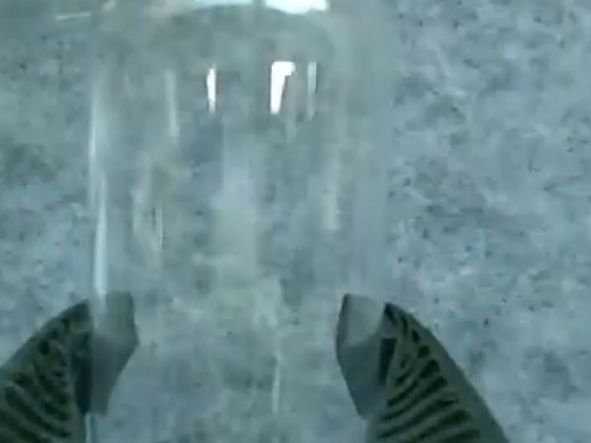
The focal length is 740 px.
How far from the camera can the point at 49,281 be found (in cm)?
13.7

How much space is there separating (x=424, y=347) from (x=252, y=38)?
5.9 centimetres

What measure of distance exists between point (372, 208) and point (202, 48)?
0.046m

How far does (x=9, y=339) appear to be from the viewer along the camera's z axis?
0.134 metres

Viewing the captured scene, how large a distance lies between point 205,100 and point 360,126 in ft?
0.120

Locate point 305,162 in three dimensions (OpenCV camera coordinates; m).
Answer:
(0.002, -0.010, 0.128)

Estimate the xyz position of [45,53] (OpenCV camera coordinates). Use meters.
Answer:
(-0.051, -0.034, 0.145)

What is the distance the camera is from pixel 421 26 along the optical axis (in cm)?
15.6

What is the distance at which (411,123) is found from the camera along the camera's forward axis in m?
0.151

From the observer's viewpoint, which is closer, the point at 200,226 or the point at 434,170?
the point at 200,226

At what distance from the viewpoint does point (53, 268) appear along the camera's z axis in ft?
0.452

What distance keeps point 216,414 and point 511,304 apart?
0.204 feet

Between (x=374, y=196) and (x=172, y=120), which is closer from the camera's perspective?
(x=172, y=120)

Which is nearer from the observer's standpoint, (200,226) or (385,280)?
(200,226)

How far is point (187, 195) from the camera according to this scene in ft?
0.409

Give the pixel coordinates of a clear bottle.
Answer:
(231, 115)

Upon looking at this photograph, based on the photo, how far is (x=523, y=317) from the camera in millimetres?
147

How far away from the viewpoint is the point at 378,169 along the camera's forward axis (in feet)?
0.487
